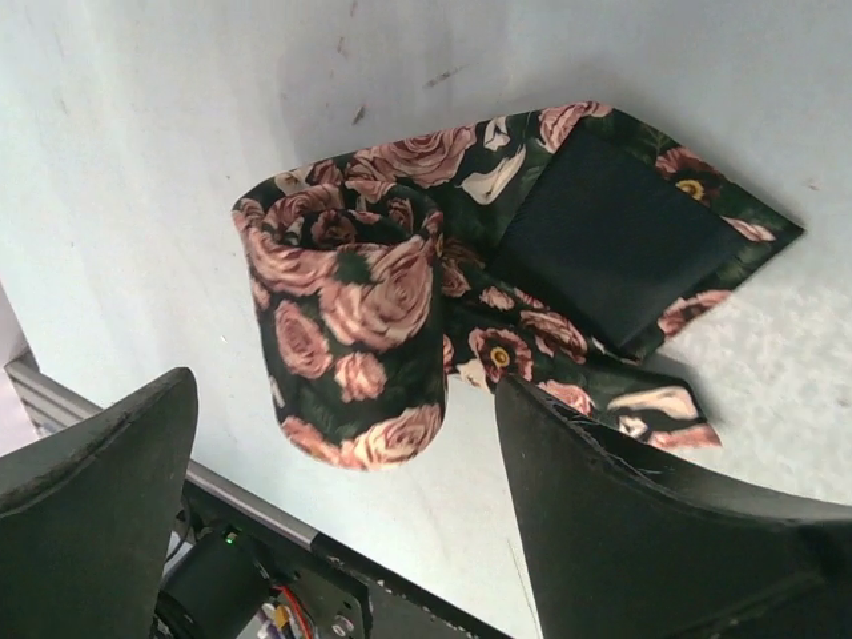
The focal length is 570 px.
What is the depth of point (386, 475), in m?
0.28
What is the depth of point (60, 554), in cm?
8.1
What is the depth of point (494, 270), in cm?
18.1
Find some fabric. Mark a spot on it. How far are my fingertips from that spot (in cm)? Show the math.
Where the fingertips would meet: pixel (341, 389), depth ≈ 14.9 cm
Fabric: pixel (373, 229), depth ≈ 19.1 cm
Ahead = object depth - fingertip depth = 19.1 - 14.9 = 4.2 cm
Right of the fingertips ≈ 1.0 cm
Down from the fingertips ≈ -4.8 cm
Distance = sqrt(ahead^2 + right^2 + down^2) = sqrt(4.2^2 + 1.0^2 + (-4.8)^2) = 6.5 cm
